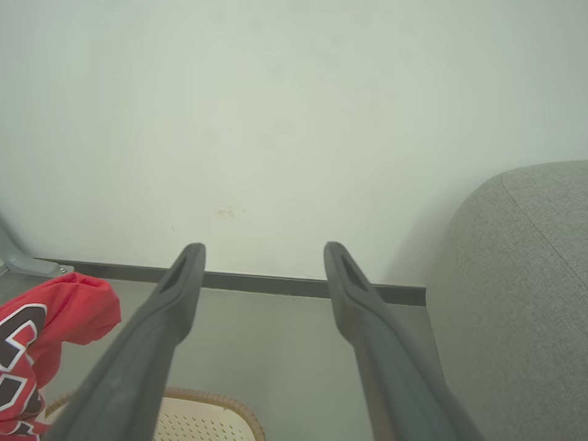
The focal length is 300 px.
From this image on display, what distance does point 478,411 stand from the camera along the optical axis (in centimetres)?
27.9

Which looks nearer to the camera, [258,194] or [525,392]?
[525,392]

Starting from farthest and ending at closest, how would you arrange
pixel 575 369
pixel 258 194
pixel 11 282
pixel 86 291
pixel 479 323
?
pixel 11 282 > pixel 258 194 > pixel 479 323 > pixel 86 291 > pixel 575 369

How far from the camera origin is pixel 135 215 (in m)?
0.612

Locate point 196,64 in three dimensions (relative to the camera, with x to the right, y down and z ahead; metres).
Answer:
(-0.140, -0.224, 0.435)

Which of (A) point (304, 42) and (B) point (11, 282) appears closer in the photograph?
(A) point (304, 42)

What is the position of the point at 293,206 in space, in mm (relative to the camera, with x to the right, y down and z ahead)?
(-2, -25, 532)

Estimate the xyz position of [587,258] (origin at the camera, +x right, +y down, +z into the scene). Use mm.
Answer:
(222, 28, 227)

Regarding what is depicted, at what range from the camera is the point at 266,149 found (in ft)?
1.594

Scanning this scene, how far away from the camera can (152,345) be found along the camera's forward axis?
7.0cm

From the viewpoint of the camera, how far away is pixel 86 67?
1.519 ft

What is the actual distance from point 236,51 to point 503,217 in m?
0.387

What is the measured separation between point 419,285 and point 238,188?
39.0 cm

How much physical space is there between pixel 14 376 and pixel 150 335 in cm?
20.6

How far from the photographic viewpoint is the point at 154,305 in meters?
0.082

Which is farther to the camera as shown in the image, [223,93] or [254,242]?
[254,242]

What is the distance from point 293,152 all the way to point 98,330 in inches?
13.98

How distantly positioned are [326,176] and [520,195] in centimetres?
25.5

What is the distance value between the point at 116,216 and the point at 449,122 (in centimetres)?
63.7

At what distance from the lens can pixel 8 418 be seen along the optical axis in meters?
0.170

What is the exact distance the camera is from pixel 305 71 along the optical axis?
417 millimetres

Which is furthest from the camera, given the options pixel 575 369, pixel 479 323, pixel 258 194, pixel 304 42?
pixel 258 194

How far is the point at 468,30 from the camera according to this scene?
36.2cm
